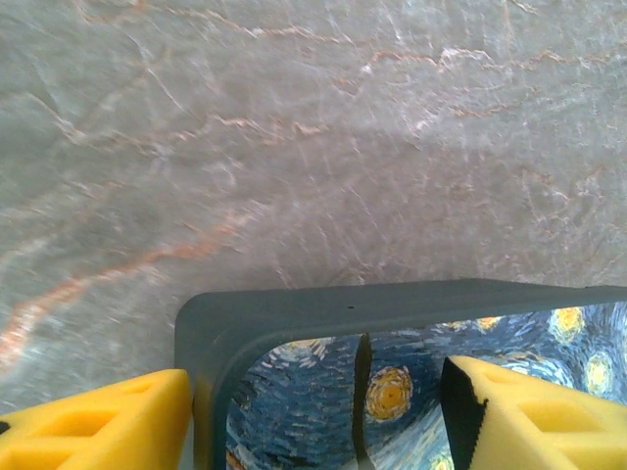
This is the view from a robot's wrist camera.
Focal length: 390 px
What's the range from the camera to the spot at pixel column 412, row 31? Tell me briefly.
It's 18.8 cm away.
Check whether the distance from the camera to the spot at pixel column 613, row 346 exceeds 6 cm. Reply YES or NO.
YES
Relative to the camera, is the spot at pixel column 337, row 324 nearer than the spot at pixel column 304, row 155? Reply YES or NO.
YES
